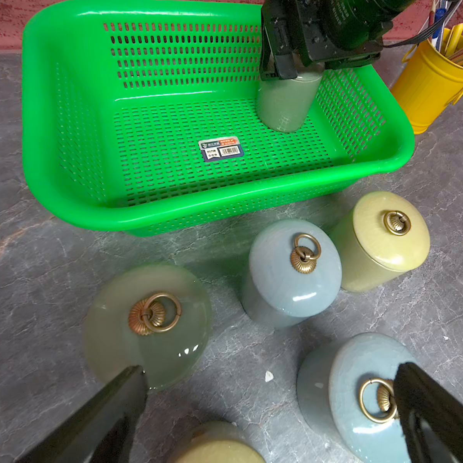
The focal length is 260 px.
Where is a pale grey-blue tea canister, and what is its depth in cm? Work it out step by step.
Position in the image: (294, 271)
Edge pixels: (248, 265), (339, 285)
Span in the image = sqrt((339 - 248)^2 + (285 - 265)^2) = 93 px
True span ≈ 7.6 cm
Distance from the camera = focal length * true span / span in the image = 260 * 7.6 / 93 = 21.2 cm
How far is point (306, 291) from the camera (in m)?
0.200
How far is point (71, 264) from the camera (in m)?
0.256
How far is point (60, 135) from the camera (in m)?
0.222
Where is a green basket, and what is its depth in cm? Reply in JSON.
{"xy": [140, 74], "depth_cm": 33.9}
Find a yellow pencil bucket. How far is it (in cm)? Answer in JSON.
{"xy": [433, 82], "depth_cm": 38.8}
